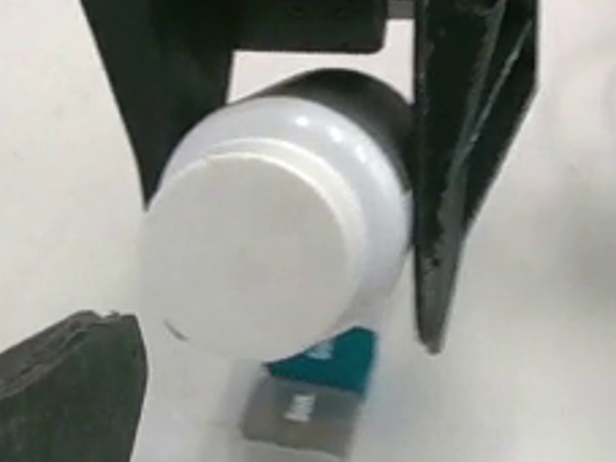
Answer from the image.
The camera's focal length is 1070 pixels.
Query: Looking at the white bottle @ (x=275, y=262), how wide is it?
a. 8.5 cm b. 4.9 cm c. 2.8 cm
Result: b. 4.9 cm
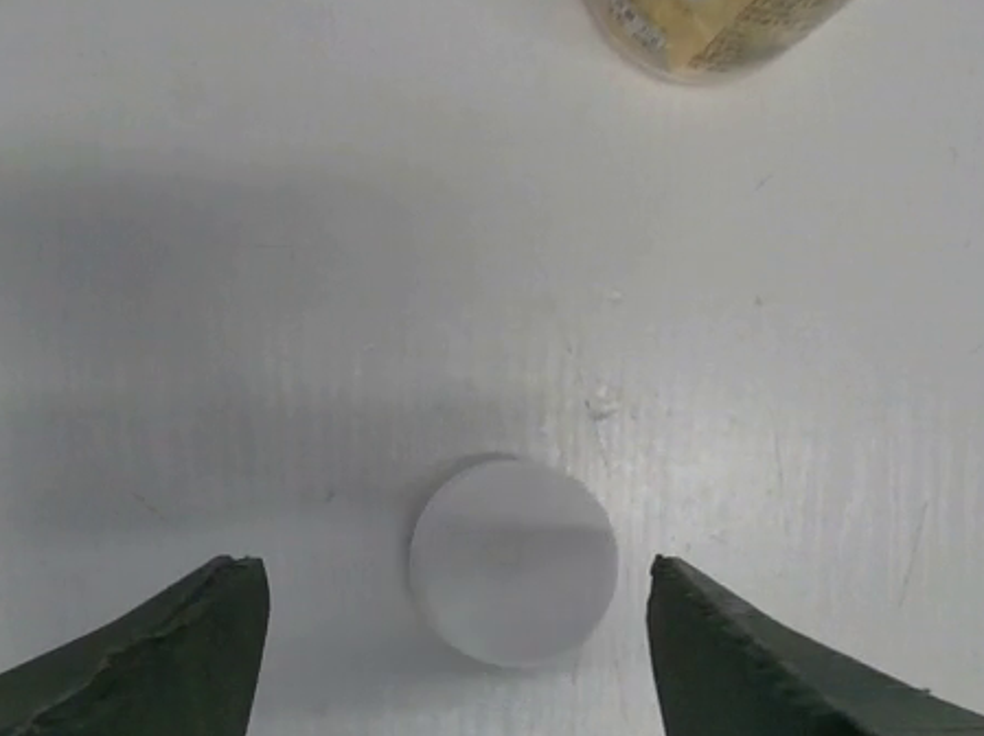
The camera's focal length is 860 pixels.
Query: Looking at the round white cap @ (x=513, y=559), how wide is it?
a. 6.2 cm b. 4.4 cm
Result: b. 4.4 cm
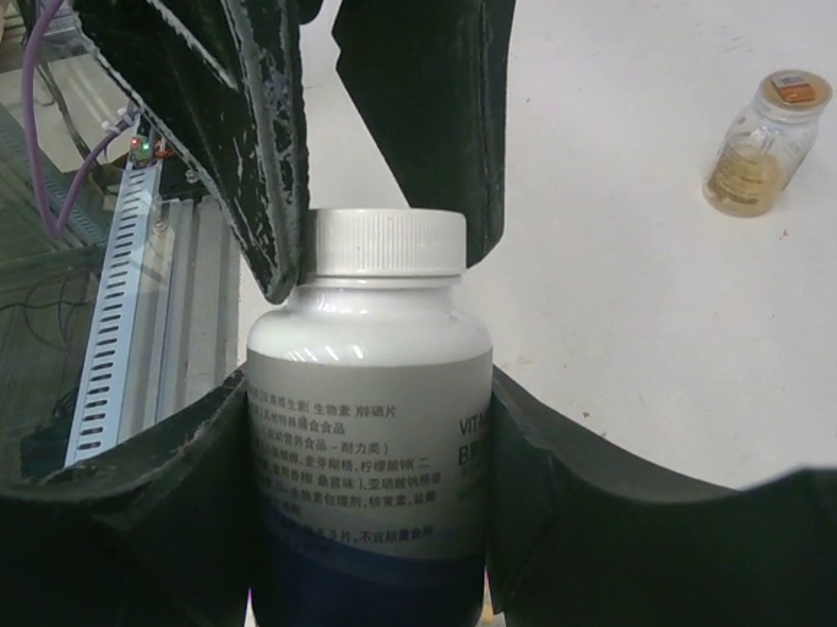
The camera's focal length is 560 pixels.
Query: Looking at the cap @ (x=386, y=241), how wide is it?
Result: 1.2 cm
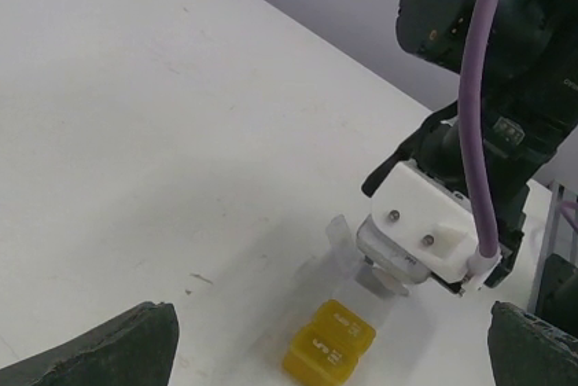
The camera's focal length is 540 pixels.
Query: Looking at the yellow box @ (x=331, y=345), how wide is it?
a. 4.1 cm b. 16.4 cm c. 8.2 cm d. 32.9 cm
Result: a. 4.1 cm
